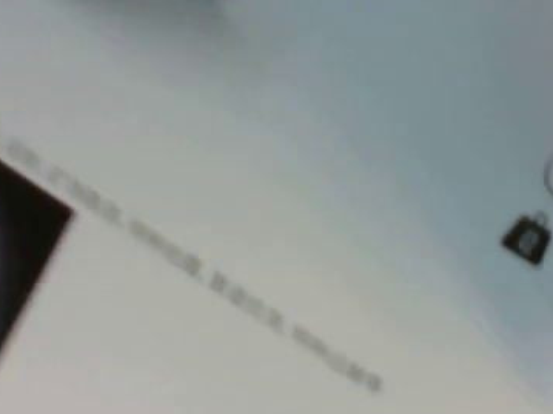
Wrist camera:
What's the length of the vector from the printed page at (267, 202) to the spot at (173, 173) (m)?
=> 0.016 meters
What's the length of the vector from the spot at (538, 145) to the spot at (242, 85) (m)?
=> 0.047 meters
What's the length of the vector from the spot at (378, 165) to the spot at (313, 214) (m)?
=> 0.013 meters
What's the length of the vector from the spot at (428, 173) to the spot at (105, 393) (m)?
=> 0.063 meters
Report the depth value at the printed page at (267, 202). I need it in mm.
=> 148 millimeters
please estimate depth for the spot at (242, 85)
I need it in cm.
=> 15.0 centimeters
